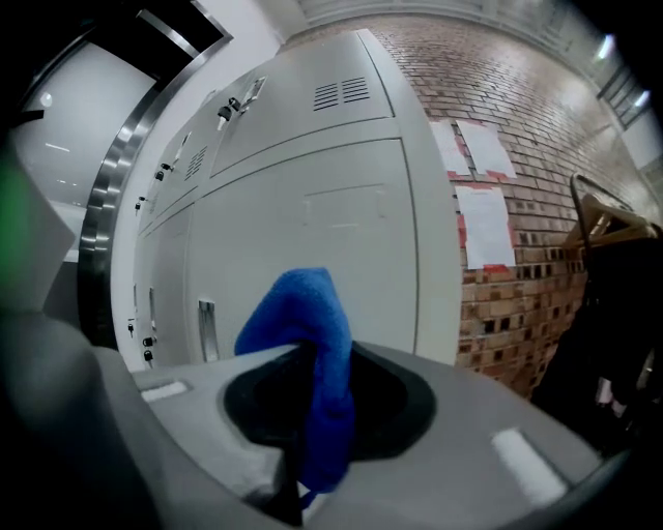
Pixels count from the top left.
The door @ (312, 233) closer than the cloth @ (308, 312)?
no

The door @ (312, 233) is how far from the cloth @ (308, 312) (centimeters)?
roughly 6 cm

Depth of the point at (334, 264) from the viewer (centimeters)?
roughly 12 cm

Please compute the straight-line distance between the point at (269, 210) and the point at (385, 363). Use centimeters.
roughly 15 cm

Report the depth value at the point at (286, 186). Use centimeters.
roughly 14 cm

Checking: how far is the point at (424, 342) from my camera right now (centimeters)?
roughly 9 cm

